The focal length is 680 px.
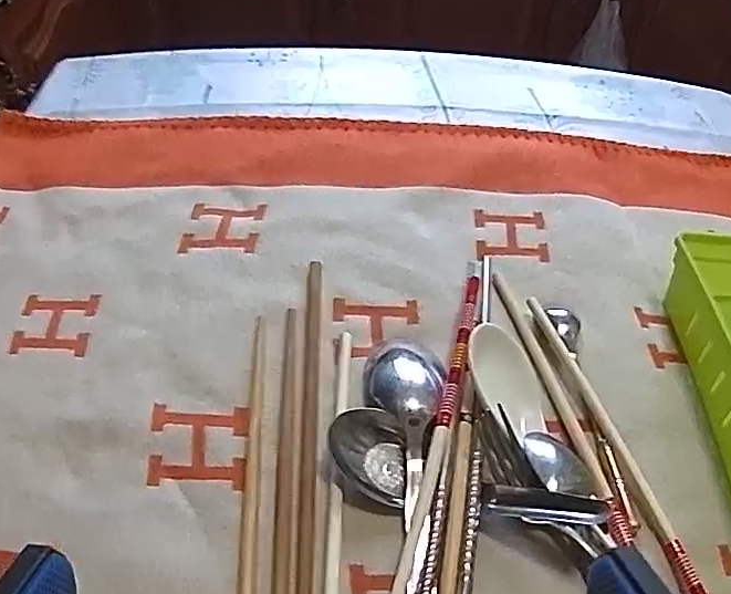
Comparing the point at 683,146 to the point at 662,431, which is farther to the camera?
the point at 683,146

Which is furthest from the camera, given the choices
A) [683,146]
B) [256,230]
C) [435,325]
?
[683,146]

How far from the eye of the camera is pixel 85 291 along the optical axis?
13.76 inches

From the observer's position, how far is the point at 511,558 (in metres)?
0.26

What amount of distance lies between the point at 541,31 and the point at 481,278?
2.432 feet

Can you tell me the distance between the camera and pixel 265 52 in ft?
1.84

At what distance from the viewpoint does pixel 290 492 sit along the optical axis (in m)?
0.28

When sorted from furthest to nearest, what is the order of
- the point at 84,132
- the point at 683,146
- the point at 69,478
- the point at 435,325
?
the point at 683,146
the point at 84,132
the point at 435,325
the point at 69,478

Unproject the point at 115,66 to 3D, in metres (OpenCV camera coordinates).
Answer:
(-0.214, -0.204, 0.542)

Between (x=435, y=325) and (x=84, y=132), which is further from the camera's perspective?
(x=84, y=132)

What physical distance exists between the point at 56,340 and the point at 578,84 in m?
0.47

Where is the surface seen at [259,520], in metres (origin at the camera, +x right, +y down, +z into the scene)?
(-0.044, 0.092, 0.269)

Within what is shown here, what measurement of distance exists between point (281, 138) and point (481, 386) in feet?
0.80

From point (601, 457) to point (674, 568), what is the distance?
6.3 cm

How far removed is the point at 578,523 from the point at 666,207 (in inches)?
10.26

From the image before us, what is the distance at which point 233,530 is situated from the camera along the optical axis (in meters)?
0.26

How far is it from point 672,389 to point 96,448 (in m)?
0.29

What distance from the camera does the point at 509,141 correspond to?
1.544ft

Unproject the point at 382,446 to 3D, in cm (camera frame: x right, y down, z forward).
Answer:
(0.7, 6.3, 28.5)

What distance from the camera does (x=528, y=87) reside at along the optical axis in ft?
1.79

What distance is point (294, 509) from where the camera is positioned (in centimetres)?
27.2

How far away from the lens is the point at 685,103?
566 mm
